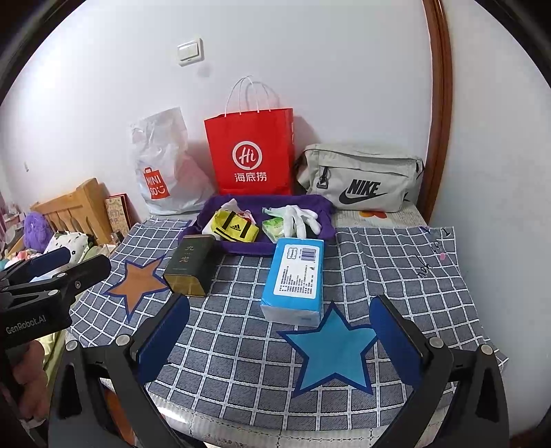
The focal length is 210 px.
Which is farther from the spot the photo was taken from, the surface at <306, 124> or the surface at <272, 226>? Tell me briefly.
=> The surface at <306, 124> is more distant.
Looking at this photo, what's the depth of the surface at <209, 243> (centimeters)? Tell me briefly.
=> About 41.6 cm.
How far does the surface at <320, 115> lie from the point of view of this shot (centimeters)? Tell me briefly.
=> The camera is 57.0 cm from the surface at <320, 115>.
What's the range from the camera to the surface at <238, 291> (centimeters)? Tell me briefly.
=> Roughly 38.6 cm from the viewpoint.
The surface at <209, 243> is how far from the surface at <324, 221> (centimeters)? Tell me briefly.
=> Roughly 26.8 cm in a straight line.
